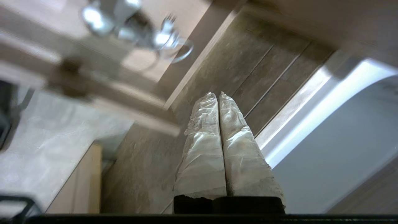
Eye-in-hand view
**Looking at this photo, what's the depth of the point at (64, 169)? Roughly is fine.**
Approx. 100 cm

